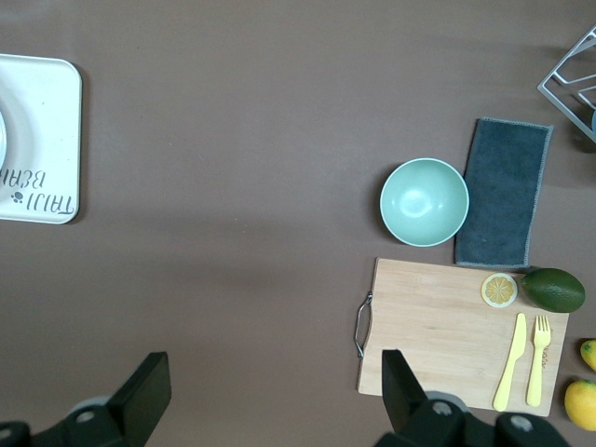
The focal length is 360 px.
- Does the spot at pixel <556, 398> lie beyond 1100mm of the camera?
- No
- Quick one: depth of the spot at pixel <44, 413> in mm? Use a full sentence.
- The spot at pixel <44, 413> has a depth from the camera of 637mm.
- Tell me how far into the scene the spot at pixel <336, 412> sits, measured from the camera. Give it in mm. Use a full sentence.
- By my estimate, the spot at pixel <336, 412> is 628mm from the camera.
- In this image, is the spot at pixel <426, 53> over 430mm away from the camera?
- Yes
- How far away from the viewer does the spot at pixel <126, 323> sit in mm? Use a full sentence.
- The spot at pixel <126, 323> sits 619mm from the camera.
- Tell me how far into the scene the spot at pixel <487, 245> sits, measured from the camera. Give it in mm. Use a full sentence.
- The scene depth at the spot at pixel <487, 245> is 593mm.
